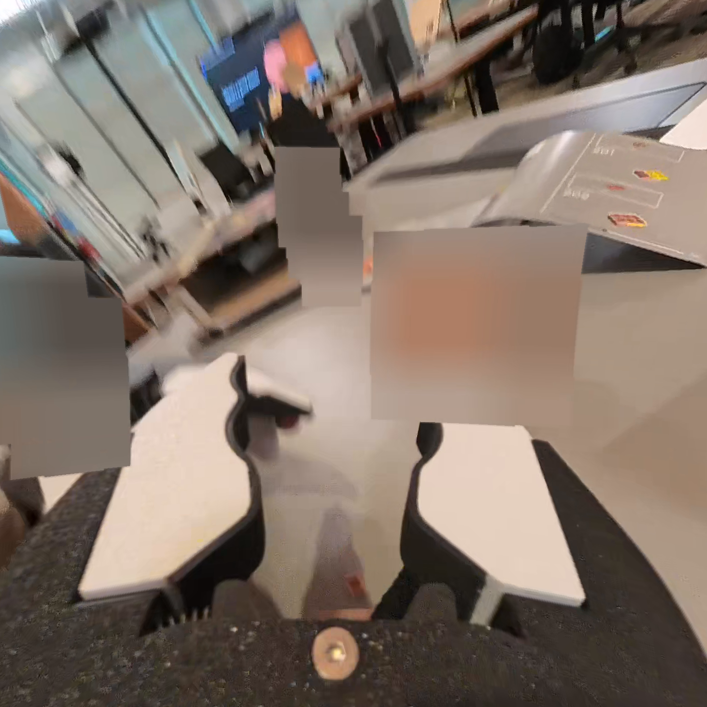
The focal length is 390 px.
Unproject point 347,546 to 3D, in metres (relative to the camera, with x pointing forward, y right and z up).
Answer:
(0.198, -0.004, -0.103)

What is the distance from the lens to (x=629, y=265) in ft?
0.863

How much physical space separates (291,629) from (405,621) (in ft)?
0.052

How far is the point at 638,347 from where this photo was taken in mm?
213

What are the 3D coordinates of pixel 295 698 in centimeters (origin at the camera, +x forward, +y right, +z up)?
(4.2, -0.7, -4.1)

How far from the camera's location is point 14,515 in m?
0.292

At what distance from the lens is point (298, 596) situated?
0.189 metres

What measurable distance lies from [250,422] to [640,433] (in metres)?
0.181

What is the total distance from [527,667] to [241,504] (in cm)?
5.0

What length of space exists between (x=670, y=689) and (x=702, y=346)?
0.657 feet

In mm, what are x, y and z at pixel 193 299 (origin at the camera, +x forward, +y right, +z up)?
(550, -231, 75)

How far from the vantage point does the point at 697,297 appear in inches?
8.69

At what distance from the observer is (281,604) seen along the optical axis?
0.190 m

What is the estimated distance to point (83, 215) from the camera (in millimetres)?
4786

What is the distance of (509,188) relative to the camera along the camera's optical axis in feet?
1.031

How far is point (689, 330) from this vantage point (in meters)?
0.207
